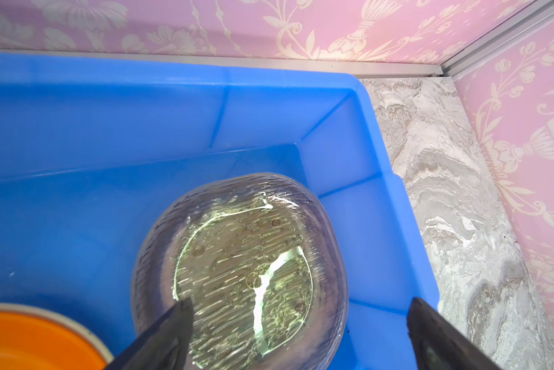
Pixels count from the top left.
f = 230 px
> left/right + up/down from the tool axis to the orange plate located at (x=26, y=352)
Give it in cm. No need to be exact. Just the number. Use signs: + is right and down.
(-14, +4)
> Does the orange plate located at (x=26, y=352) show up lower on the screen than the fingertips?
yes
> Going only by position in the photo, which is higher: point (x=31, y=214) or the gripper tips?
point (x=31, y=214)
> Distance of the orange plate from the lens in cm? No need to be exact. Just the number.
12
